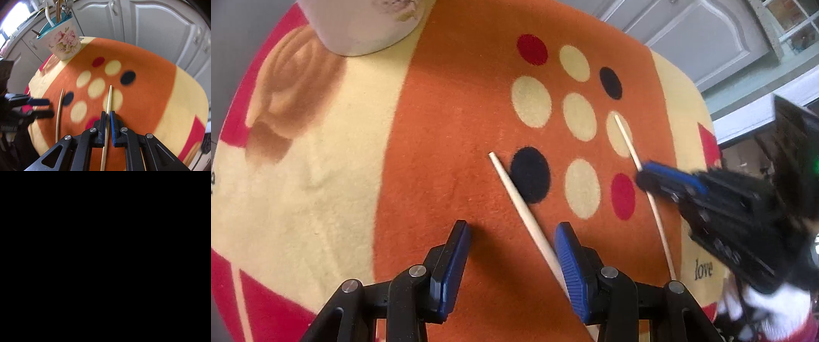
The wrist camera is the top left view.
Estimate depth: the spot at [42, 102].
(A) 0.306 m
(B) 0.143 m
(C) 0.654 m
B
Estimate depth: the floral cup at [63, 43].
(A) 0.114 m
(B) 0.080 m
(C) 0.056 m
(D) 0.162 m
D
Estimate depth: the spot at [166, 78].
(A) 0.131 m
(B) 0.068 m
A
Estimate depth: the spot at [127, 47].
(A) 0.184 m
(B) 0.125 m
A
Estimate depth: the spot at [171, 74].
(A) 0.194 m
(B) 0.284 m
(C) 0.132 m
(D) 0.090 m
C
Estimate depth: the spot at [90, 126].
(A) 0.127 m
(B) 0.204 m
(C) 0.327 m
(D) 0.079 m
A
